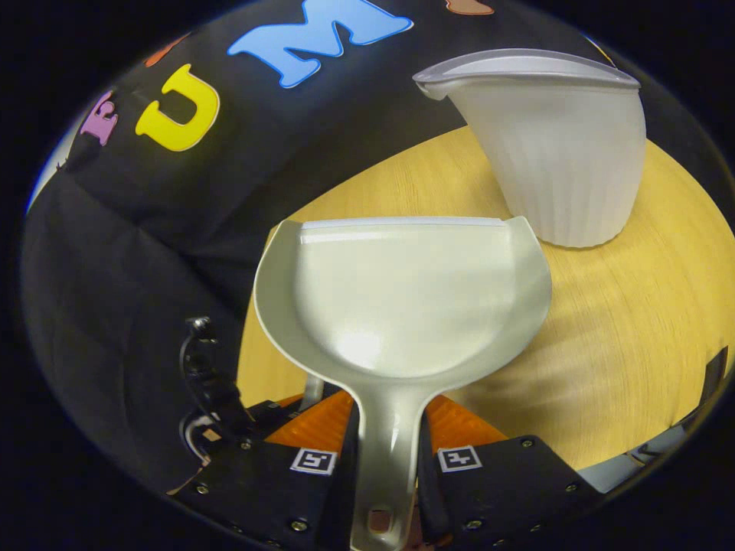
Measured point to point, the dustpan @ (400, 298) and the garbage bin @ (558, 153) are 0.19 metres apart.
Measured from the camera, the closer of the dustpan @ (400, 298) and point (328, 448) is point (328, 448).
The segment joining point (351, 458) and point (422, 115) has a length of 0.70 metres.
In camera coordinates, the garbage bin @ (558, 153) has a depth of 0.12 metres.
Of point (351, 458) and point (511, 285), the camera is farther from point (511, 285).
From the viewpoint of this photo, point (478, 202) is 0.36 metres away.
